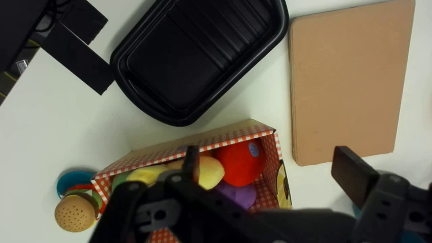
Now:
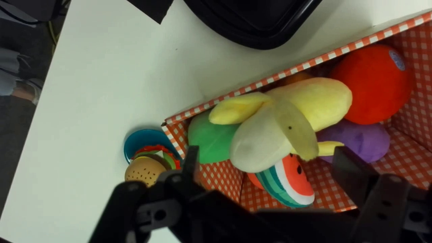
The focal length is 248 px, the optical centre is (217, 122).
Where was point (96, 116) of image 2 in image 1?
[34, 157]
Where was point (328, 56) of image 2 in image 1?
[207, 148]
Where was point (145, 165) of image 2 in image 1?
[75, 203]
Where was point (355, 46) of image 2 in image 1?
[222, 144]
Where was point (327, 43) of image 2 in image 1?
[222, 124]
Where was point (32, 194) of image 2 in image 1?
out of view
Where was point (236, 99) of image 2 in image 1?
[146, 169]
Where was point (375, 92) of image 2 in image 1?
[238, 169]
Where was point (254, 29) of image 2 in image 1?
[172, 111]
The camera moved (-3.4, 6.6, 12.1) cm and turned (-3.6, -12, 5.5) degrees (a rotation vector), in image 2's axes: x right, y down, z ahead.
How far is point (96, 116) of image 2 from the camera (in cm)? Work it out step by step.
Same point in image 1: (34, 157)
Lens distortion: small
Without the rotation = (34, 157) rotated by (3.6, 12, -5.5) degrees = (108, 151)
Disparity in y = 151 - 116 = 35 px
Pixels from centre = 151 - 122 = 29 px
Depth = (focal length * move down - pixels from centre * move ahead) / disparity = (248 * 6.6 - 29 * 12.1) / 35 = (1636.8 - 350.9) / 35 = 1285.9 / 35 = 36.7 cm
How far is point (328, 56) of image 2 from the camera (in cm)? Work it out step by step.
Same point in image 1: (207, 148)
Lens distortion: small
Without the rotation = (207, 148) rotated by (3.6, 12, -5.5) degrees = (261, 131)
Disparity in y = 131 - 56 = 75 px
Pixels from centre = 131 - 122 = 9 px
Depth = (focal length * move down - pixels from centre * move ahead) / disparity = (248 * 6.6 - 9 * 12.1) / 75 = (1636.8 - 108.9) / 75 = 1527.9 / 75 = 20.4 cm
